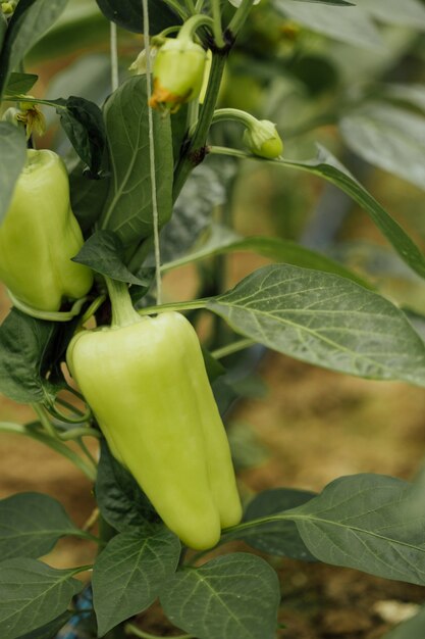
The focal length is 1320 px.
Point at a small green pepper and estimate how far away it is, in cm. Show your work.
Location: (161, 419)
Edge pixels: (114, 323), (218, 539)
Apparent size = sqrt((218 - 114)^2 + (539 - 323)^2) = 240 px
Actual size ≈ 11.9 cm
Distance from the camera = focal length * actual size / apparent size = 1320 * 11.9 / 240 = 65.5 cm
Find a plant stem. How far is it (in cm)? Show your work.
Location: (202, 126)
Edge pixels: (174, 201), (225, 51)
Apparent size = sqrt((225 - 174)^2 + (201 - 51)^2) = 158 px
Actual size ≈ 8.0 cm
Distance from the camera = focal length * actual size / apparent size = 1320 * 8.0 / 158 = 66.8 cm
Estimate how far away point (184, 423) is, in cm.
65.9
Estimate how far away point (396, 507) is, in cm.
67.5
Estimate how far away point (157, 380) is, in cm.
63.8
